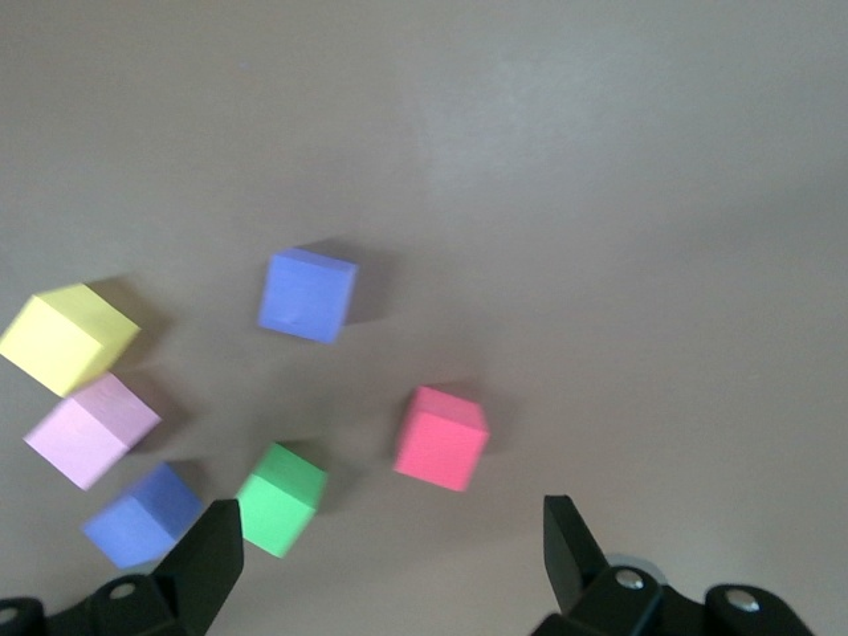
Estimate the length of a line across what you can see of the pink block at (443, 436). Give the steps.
Physical size ~ 7.9 cm
Edges: (429, 481), (456, 398)
Size in pixels = sqrt((456 - 429)**2 + (481 - 398)**2) = 87 px
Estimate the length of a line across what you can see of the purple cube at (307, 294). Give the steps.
Physical size ~ 6.6 cm
Edges: (265, 284), (347, 304)
Size in pixels = sqrt((347 - 265)**2 + (304 - 284)**2) = 84 px
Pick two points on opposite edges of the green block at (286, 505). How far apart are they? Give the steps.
Physical size ~ 6.4 cm
Edges: (245, 481), (309, 519)
Size in pixels = sqrt((309 - 245)**2 + (519 - 481)**2) = 74 px
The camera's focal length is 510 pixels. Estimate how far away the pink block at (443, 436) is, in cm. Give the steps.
Depth = focal length * physical size / size in pixels = 510 * 7.9 / 87 = 46.3 cm
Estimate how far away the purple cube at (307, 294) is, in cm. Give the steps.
Depth = focal length * physical size / size in pixels = 510 * 6.6 / 84 = 40.1 cm
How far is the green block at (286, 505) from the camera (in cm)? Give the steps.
Depth = focal length * physical size / size in pixels = 510 * 6.4 / 74 = 44.1 cm
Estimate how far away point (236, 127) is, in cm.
43.0
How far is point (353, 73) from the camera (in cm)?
42.1
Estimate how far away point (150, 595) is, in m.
0.101
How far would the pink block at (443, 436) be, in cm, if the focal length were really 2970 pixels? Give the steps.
Depth = focal length * physical size / size in pixels = 2970 * 7.9 / 87 = 269.7 cm
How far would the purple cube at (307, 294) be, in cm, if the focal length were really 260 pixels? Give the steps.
Depth = focal length * physical size / size in pixels = 260 * 6.6 / 84 = 20.4 cm
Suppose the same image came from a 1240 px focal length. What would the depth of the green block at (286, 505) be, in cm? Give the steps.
Depth = focal length * physical size / size in pixels = 1240 * 6.4 / 74 = 107.2 cm
